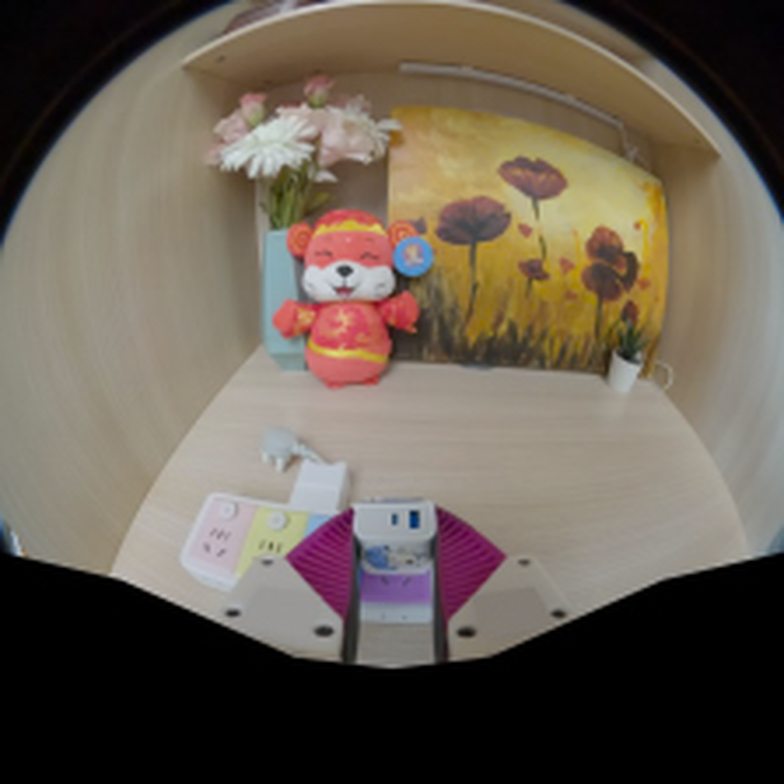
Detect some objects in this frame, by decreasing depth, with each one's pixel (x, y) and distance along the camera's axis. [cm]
1. small potted plant: [628, 358]; 38.1 cm
2. light blue vase: [281, 274]; 36.4 cm
3. poppy flower painting: [544, 239]; 35.4 cm
4. red plush toy: [348, 257]; 32.7 cm
5. white power plug: [281, 446]; 26.8 cm
6. pink and white flower: [348, 134]; 26.0 cm
7. colorful power strip: [229, 533]; 18.3 cm

